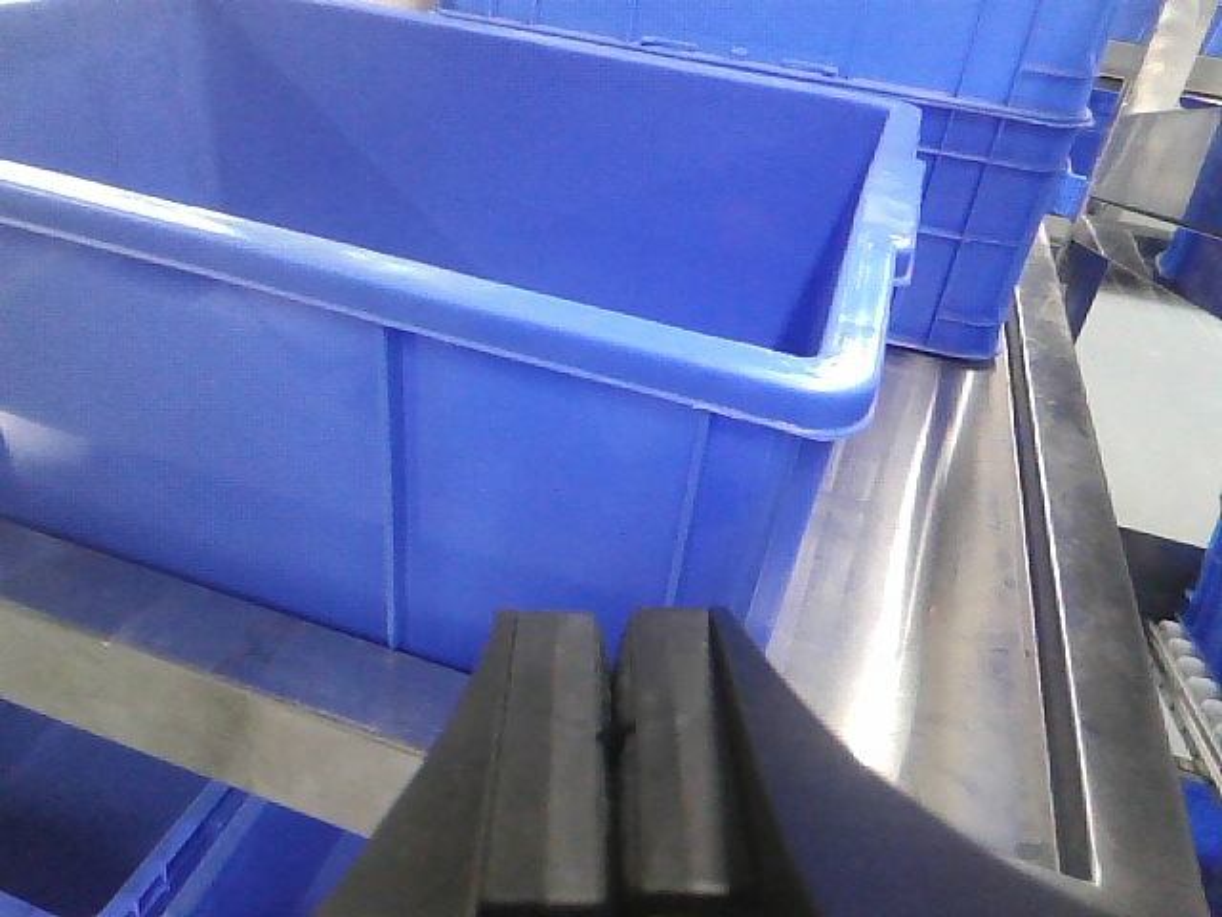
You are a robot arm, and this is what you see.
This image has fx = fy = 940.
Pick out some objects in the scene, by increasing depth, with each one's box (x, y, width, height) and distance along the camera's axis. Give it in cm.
- blue plastic bin: [0, 0, 920, 667]; 27.7 cm
- blue plastic bin: [441, 0, 670, 359]; 56.4 cm
- blue plastic crate: [888, 103, 197, 256]; 59.3 cm
- blue plastic bin: [1184, 518, 38, 156]; 100.4 cm

